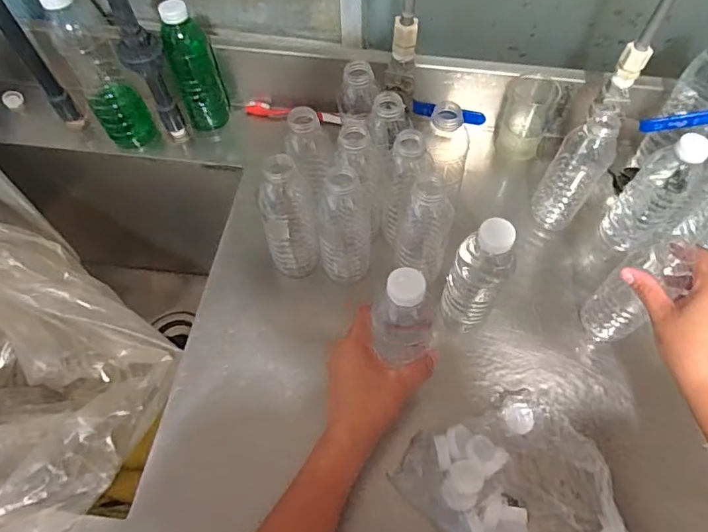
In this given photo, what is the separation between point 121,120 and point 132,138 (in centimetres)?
3.1

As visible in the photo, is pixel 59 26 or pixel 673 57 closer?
pixel 59 26

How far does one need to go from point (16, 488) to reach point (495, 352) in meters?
0.489

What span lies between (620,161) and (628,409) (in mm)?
372

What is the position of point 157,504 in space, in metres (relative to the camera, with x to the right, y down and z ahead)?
(-0.176, 0.215, 0.473)

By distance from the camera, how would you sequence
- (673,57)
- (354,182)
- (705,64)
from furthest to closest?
(673,57)
(705,64)
(354,182)

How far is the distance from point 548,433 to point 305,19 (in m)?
0.667

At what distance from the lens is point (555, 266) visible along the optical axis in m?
0.620

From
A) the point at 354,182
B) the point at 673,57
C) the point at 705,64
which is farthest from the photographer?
the point at 673,57

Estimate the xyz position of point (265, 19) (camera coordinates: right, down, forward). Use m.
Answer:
(-0.138, -0.389, 0.769)

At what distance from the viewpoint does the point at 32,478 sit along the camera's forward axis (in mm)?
499

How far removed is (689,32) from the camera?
625mm

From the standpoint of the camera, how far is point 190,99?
26.93 inches

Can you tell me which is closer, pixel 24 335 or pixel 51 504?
pixel 51 504

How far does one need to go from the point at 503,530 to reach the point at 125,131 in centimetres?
66.7

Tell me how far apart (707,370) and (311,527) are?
33.8 cm

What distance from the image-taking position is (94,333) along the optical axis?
60.4cm

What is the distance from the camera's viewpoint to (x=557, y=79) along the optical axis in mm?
606

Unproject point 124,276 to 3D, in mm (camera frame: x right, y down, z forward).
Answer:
(-458, 18, 1032)

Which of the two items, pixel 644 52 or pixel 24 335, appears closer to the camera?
pixel 644 52

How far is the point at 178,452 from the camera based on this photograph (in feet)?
1.645

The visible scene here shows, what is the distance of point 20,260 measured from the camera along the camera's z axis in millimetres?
599

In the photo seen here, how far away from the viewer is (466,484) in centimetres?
46.4
